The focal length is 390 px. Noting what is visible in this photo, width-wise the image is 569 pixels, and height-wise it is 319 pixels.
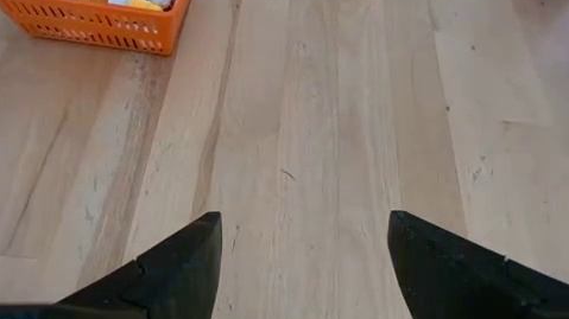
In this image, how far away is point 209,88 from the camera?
31.1 cm

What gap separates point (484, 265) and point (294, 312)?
0.184m

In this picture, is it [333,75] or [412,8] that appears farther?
[412,8]

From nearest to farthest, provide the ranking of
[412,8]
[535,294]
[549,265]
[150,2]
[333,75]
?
[535,294], [549,265], [150,2], [333,75], [412,8]

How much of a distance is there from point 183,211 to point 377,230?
134 millimetres

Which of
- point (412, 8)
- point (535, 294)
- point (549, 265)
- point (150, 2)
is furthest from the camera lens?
point (412, 8)

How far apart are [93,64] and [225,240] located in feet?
0.607

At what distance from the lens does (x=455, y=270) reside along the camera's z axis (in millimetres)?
75

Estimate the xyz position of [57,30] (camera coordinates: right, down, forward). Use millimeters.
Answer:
(-184, -105, 301)

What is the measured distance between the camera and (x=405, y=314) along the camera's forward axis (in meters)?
0.246

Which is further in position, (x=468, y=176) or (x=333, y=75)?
(x=333, y=75)

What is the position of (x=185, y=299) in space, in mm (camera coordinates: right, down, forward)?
(-19, 27, 73)

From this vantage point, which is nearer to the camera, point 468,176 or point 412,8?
point 468,176

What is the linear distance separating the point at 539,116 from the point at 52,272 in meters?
0.394

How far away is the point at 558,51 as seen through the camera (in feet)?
1.254

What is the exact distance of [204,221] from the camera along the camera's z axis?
97 millimetres

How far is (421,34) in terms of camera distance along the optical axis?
1.216 feet

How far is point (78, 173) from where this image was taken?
26.3cm

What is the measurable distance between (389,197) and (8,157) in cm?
27.4

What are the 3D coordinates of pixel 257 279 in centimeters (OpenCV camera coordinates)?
(-1.8, 7.7, 24.5)

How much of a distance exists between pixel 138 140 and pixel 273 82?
119 millimetres

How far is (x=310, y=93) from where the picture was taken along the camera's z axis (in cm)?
32.1

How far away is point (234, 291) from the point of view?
239mm
